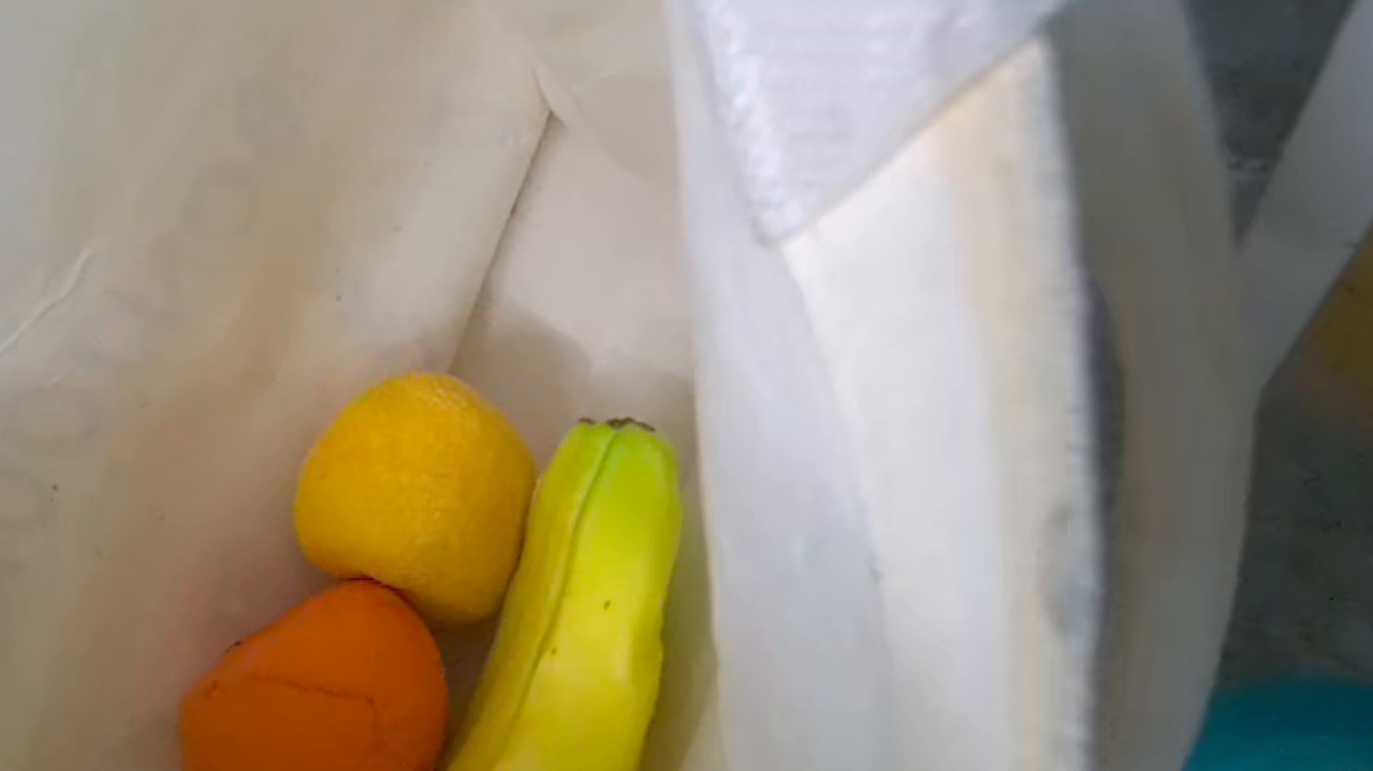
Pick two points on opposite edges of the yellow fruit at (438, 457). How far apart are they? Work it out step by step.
True size ≈ 4.9 cm
Opposite edges: (379, 581), (472, 389)
Apparent size = sqrt((472 - 379)^2 + (581 - 389)^2) = 213 px
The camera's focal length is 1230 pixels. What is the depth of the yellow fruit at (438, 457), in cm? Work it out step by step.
Depth = focal length * true size / apparent size = 1230 * 4.9 / 213 = 28.3 cm
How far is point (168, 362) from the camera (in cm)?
27.0
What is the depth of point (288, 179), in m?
0.27
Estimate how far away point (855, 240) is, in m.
0.08
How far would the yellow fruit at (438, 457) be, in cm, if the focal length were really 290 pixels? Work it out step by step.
Depth = focal length * true size / apparent size = 290 * 4.9 / 213 = 6.7 cm
